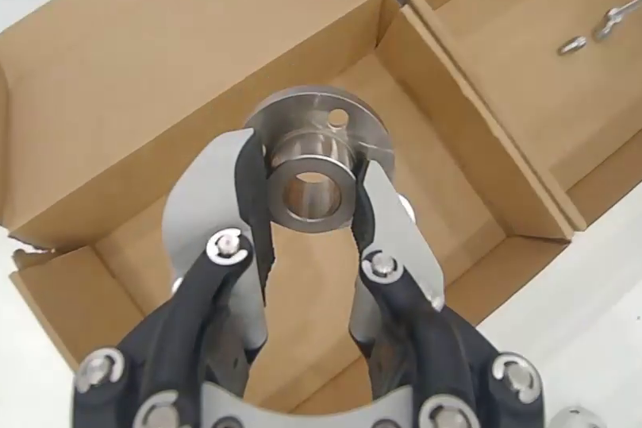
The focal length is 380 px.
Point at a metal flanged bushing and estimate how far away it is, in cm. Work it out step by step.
Position in the image: (317, 133)
Edges: (306, 87), (343, 225)
Apparent size = √((343 − 306)² + (225 − 87)²) = 143 px
Actual size ≈ 4.8 cm
Depth = focal length × actual size ÷ apparent size = 380 × 4.8 ÷ 143 = 12.8 cm
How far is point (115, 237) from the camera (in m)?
0.304
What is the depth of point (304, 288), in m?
0.310
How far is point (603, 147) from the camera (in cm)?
33.9
